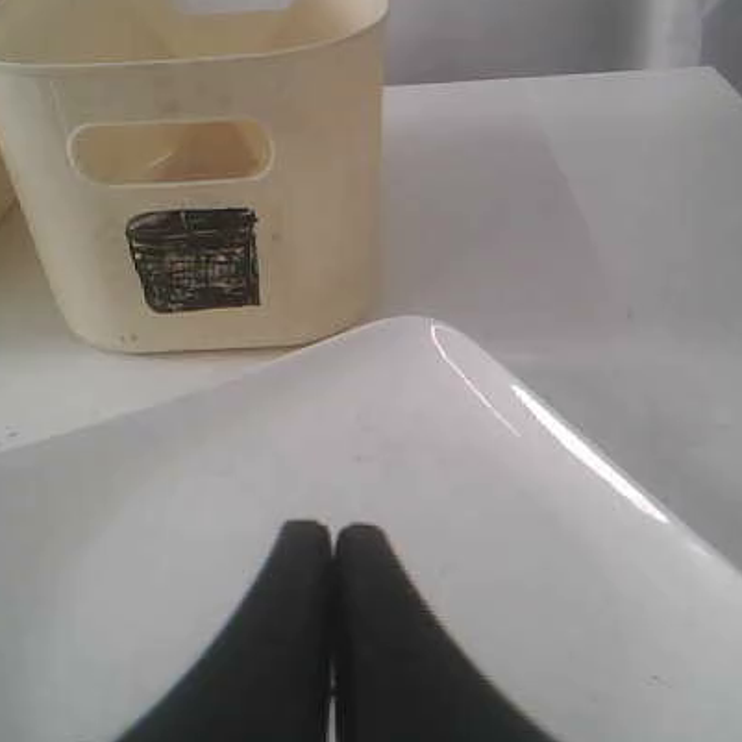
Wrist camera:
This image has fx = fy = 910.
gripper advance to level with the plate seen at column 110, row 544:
184 millimeters
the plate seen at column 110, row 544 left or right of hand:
left
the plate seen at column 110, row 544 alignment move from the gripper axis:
left 77 millimeters, down 114 millimeters
